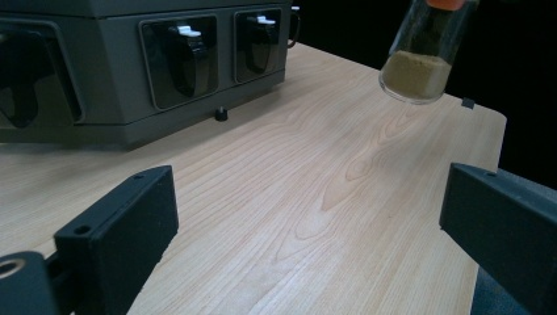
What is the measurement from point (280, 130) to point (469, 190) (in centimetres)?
28.0

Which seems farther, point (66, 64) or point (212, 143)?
point (212, 143)

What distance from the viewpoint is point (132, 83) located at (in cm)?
25.1

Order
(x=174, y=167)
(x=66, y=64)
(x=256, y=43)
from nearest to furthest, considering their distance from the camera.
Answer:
(x=66, y=64)
(x=174, y=167)
(x=256, y=43)

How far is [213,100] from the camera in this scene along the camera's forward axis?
0.342m

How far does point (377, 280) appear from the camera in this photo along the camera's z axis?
202 millimetres

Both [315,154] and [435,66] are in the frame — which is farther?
[315,154]

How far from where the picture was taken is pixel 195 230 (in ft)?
0.714

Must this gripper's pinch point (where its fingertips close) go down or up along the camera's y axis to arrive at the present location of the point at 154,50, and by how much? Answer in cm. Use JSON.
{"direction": "up", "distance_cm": 10.3}

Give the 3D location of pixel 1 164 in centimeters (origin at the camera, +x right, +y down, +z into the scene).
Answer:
(-24.4, 0.5, 25.0)

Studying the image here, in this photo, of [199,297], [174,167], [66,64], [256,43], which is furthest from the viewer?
[256,43]

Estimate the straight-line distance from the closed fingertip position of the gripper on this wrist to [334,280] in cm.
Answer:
11.8

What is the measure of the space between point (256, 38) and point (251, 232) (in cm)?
23.2

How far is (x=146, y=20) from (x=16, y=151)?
0.177 metres

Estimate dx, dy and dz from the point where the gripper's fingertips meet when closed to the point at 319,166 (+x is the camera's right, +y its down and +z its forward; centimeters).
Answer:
(3.4, 0.1, 19.2)

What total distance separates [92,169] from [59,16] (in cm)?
12.5

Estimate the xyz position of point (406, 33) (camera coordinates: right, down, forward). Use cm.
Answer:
(11.8, -11.6, 26.3)

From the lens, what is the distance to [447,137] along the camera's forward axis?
15.84 inches

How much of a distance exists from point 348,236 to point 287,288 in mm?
70

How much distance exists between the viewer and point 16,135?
0.850ft

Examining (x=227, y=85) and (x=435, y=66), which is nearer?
(x=435, y=66)

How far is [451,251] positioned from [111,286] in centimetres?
25.0

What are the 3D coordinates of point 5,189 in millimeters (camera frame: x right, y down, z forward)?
(-219, 25, 228)

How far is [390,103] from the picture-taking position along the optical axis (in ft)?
1.576

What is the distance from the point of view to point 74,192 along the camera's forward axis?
0.764 ft

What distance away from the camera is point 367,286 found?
0.197 m

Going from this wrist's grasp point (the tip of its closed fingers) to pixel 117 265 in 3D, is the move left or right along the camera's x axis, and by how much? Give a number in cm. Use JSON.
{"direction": "left", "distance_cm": 4.5}
